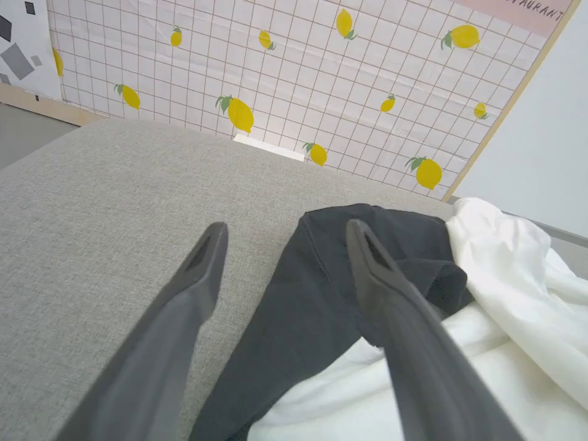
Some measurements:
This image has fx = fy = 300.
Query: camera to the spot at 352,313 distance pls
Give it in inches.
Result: 8.2 inches
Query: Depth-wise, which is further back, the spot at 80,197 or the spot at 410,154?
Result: The spot at 410,154
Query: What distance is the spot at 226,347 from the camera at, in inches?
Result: 7.2 inches
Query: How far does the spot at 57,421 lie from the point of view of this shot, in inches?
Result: 5.3 inches
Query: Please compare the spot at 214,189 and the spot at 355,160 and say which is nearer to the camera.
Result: The spot at 214,189
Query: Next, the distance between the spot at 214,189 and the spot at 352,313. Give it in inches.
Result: 7.2 inches
